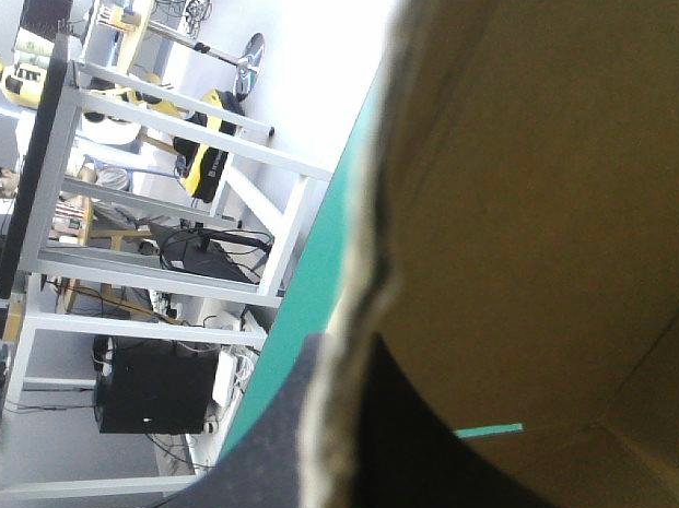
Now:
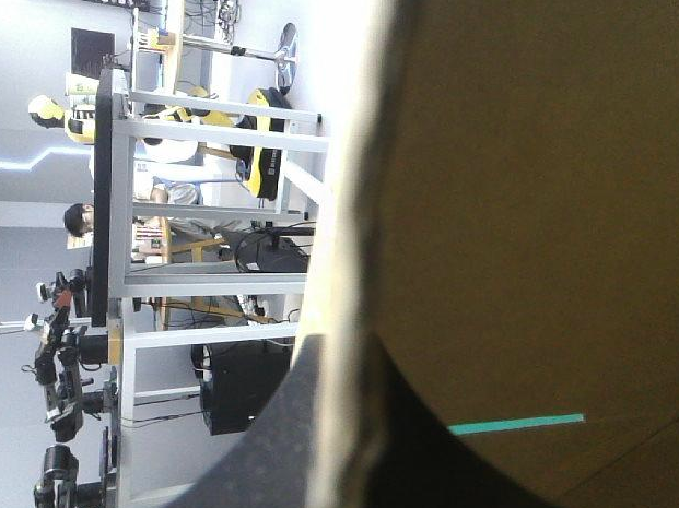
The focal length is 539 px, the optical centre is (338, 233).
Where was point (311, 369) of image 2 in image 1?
on the gripper
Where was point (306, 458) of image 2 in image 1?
on the gripper
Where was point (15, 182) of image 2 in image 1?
out of view
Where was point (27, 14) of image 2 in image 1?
out of view
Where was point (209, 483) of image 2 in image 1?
on the gripper
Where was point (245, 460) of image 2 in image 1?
on the gripper
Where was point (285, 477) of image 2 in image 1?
on the gripper
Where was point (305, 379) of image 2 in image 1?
on the gripper
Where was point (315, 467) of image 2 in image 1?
on the gripper
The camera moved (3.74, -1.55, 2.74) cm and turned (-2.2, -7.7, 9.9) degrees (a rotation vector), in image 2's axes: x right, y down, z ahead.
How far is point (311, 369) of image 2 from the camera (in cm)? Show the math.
In image 1: it moves with the camera, so can't triangulate
Depth ≈ 9.8 cm
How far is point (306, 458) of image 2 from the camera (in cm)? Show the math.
In image 1: it moves with the camera, so can't triangulate
Depth ≈ 7.2 cm
